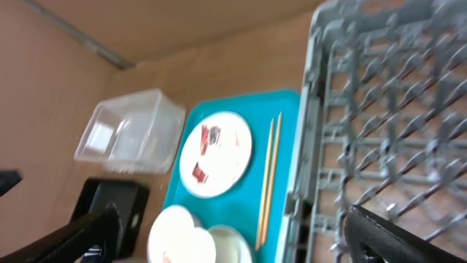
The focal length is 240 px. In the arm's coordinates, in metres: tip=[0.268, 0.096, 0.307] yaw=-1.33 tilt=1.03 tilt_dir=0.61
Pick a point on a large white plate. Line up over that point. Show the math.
Large white plate: pixel (222, 163)
Where the gripper would land: (344, 247)
Offset right in the image ~ -0.205 m
Offset up in the image ~ 0.163 m
Image right, in the arm's axes = (cos(yaw), sin(yaw)) = (cos(-1.33), sin(-1.33)) = (0.238, -0.971)
Image up, in the arm's axes = (-sin(yaw), cos(yaw)) = (0.971, 0.238)
Move = offset right * image right + offset up * image up = -0.205 * (0.238, -0.971) + 0.163 * (0.971, 0.238) = (0.109, 0.238) m
Goal = tip + move = (0.268, 0.096) + (0.109, 0.238) = (0.377, 0.334) m
Length of the move = sqrt(0.109**2 + 0.238**2) = 0.262 m
Lined up to begin with (within 0.02 m)? 0.262 >= 0.02, so no
